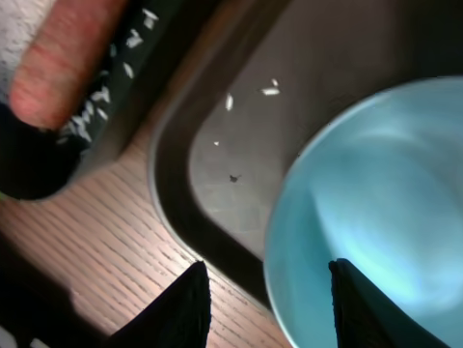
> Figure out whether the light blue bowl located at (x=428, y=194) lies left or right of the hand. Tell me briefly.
Relative to my fingers, the light blue bowl located at (x=428, y=194) is on my right.
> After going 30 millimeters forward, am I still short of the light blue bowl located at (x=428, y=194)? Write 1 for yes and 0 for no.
1
